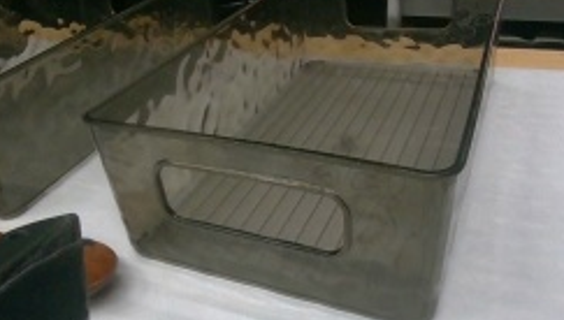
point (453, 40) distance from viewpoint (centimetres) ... 39.1
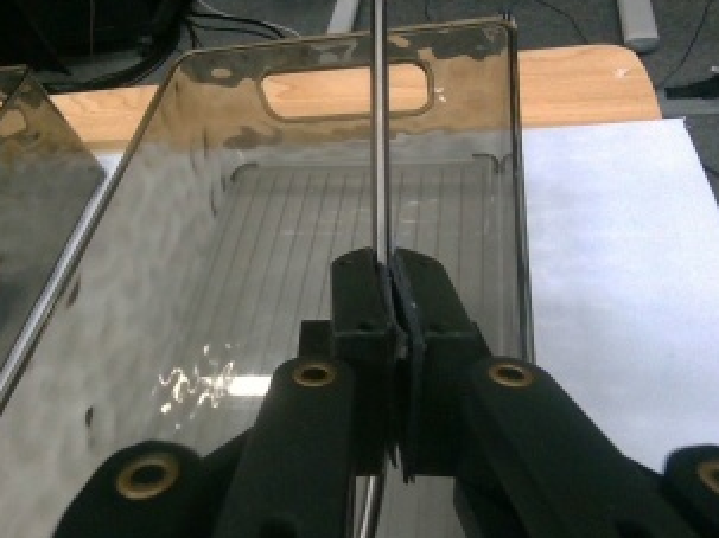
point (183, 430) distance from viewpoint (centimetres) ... 21.2
